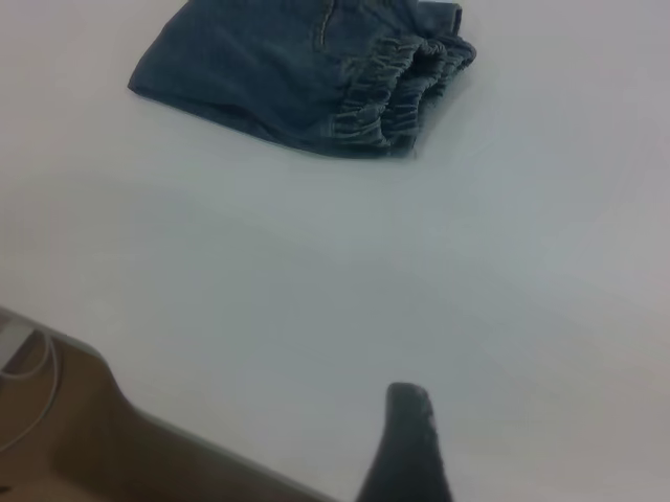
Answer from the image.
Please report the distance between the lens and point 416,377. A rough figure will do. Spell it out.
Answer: Forty-three centimetres
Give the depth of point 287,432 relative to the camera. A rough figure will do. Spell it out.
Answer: Forty-one centimetres
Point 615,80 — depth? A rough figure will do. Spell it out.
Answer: Fifty-nine centimetres
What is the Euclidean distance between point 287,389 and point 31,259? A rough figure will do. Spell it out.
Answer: Twenty-two centimetres
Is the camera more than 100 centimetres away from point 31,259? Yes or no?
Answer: No
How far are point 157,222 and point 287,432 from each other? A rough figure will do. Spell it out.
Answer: Twenty centimetres
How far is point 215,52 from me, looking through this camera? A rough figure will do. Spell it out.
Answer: Fifty-seven centimetres
